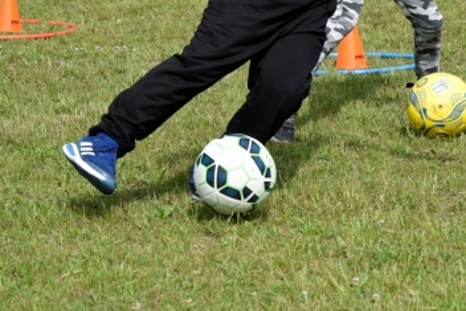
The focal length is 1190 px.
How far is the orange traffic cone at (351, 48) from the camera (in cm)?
778.9
